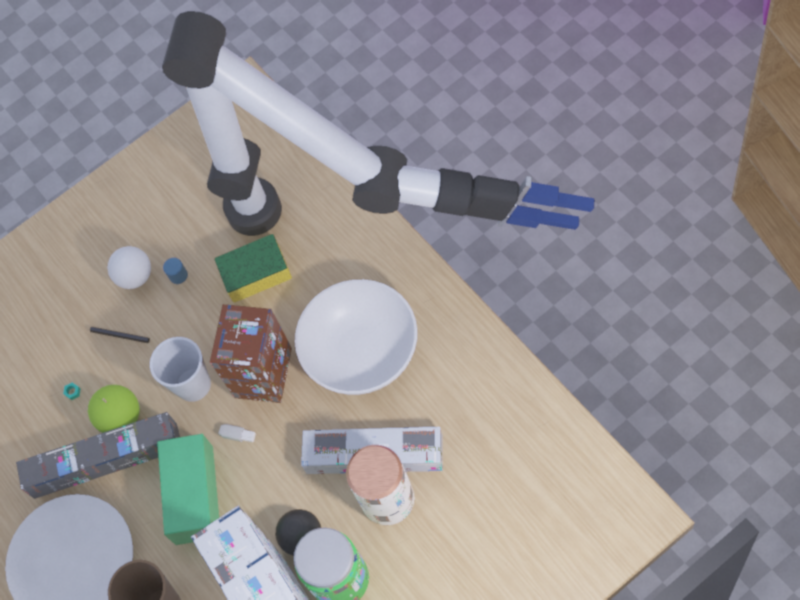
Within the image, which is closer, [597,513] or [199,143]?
[597,513]

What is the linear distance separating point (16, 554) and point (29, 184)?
1.507m

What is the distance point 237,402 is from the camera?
1745 millimetres

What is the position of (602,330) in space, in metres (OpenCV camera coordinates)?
(0.406, 0.061, 2.716)

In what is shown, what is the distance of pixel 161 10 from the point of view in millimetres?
3186

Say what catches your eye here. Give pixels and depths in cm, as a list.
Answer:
- plug [236, 433]: 171.4 cm
- ball [294, 528]: 160.8 cm

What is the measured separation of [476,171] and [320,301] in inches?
47.92

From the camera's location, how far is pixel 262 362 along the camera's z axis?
163.3cm

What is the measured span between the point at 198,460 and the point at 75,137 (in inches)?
62.75

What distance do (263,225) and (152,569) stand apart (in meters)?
0.490

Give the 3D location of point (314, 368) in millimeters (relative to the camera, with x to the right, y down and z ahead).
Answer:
(-109, 87, 1724)

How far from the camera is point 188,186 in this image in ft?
6.195

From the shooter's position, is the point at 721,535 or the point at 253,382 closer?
the point at 253,382

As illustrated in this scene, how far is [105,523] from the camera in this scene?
1689mm

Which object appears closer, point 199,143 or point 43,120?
point 199,143

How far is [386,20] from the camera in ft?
10.147

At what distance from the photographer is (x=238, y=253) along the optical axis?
1.791 m

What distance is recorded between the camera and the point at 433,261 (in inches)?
70.56
